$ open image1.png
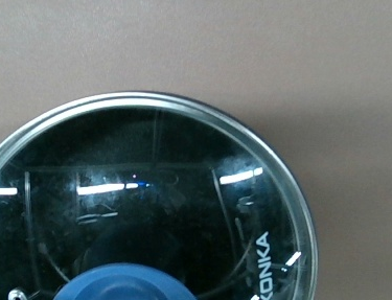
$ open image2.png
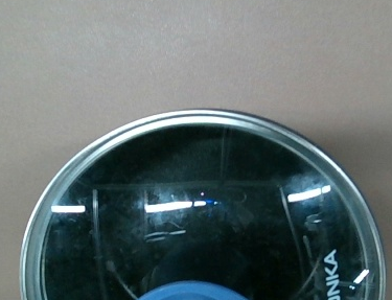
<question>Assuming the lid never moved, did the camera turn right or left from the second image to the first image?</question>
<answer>right</answer>
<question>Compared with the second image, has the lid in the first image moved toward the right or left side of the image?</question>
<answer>left</answer>
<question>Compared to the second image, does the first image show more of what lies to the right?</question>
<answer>yes</answer>
